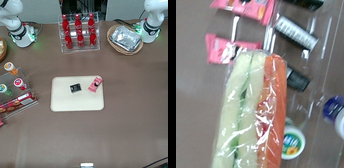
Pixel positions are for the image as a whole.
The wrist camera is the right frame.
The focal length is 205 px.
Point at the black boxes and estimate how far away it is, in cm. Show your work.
Location: (297, 33)
Opposite edges: (278, 21), (314, 46)
Span in pixels = √((314 − 278)² + (46 − 21)²) = 44 px
Real span ≈ 7.3 cm
Distance from the camera = focal length × real span / span in pixels = 205 × 7.3 / 44 = 34.0 cm
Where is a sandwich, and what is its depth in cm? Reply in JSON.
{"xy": [250, 149], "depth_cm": 13.1}
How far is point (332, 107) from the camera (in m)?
0.33
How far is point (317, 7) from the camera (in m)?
0.34
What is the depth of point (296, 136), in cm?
34.8
